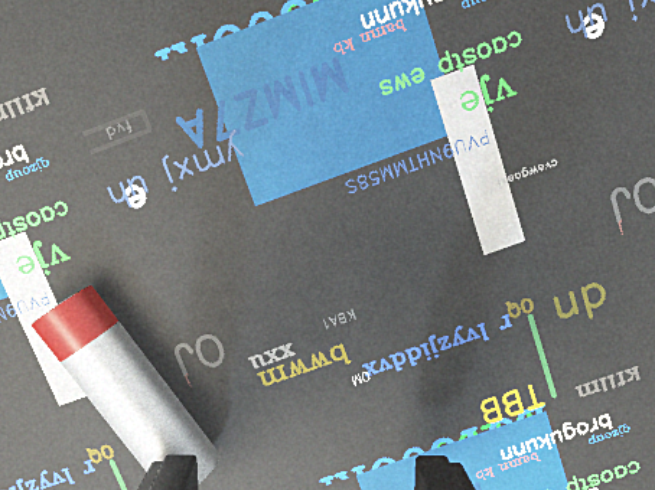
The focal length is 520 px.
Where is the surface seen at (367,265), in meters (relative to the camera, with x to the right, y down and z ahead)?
(0.013, 0.007, 0.173)

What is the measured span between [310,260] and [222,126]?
2.01 inches

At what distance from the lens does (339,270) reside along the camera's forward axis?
0.173 m

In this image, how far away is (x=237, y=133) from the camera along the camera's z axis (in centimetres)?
16.5

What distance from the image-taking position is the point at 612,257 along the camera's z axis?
179 mm

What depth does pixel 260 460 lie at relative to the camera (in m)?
0.179

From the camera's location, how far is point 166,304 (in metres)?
0.170

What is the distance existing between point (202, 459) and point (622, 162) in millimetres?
164

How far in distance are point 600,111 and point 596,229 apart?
0.037 meters

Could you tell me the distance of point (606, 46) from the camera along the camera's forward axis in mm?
171

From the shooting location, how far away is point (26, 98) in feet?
0.523

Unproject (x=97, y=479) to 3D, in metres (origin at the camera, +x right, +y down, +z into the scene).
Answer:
(-0.081, 0.082, 0.175)

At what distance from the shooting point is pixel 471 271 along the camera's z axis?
0.176 metres

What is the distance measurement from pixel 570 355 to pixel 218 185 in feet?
0.431
